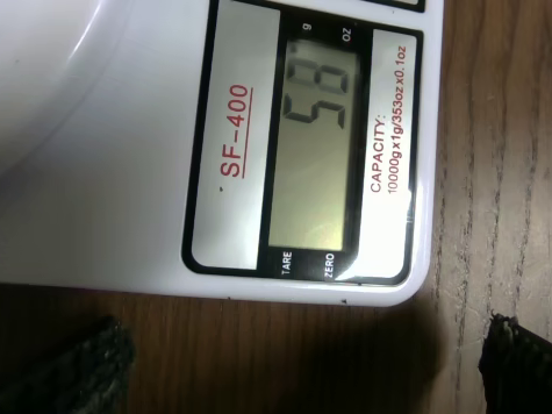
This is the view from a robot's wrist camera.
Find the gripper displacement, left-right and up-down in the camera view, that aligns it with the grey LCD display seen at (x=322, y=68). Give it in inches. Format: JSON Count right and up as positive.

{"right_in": 0.1, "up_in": 2.4}

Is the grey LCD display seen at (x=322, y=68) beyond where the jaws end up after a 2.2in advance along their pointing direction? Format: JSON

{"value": false}

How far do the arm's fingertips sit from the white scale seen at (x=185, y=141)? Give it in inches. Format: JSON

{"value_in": 2.3}

